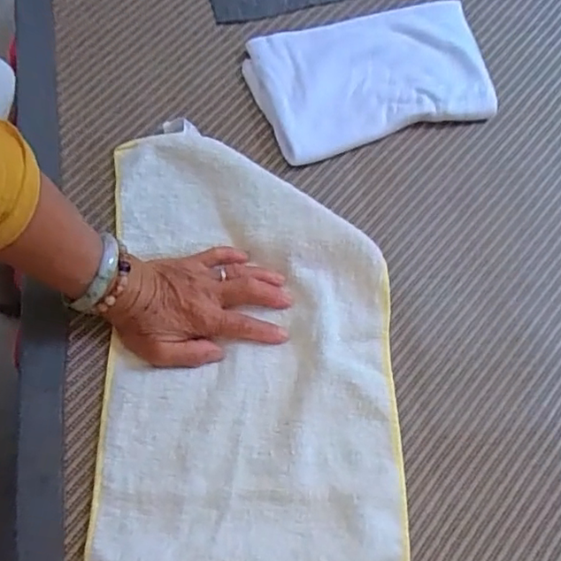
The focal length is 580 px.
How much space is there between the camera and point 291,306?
53.6cm

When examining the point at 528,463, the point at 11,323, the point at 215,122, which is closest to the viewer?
the point at 528,463

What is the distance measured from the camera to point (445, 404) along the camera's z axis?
517mm

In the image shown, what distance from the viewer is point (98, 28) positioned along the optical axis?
650mm

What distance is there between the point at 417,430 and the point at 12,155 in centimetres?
38.9

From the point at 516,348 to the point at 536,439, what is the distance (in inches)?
3.39

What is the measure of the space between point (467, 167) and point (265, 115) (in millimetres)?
217

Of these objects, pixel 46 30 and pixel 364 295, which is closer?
pixel 364 295

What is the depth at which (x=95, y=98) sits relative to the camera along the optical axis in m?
0.605

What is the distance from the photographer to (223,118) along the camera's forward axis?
617 mm

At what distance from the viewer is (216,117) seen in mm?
617

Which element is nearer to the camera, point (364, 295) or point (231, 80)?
point (364, 295)

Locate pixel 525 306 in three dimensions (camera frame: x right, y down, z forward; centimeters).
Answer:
(23.5, 2.6, 56.8)

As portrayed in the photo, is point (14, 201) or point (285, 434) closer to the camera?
point (14, 201)

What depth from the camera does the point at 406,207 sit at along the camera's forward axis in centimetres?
59.8

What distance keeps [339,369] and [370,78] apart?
32.2 cm

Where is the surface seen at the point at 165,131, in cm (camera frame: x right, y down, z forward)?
(-11.6, -14.9, 58.9)

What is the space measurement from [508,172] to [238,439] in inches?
15.58

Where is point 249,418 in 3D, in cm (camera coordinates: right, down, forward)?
(-2.7, 11.9, 48.7)

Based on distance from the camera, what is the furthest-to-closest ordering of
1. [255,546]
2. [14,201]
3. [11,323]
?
[11,323], [255,546], [14,201]

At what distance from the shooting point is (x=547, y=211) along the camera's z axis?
0.619 meters

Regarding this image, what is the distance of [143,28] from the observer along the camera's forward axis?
655 mm

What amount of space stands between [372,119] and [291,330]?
0.805 feet
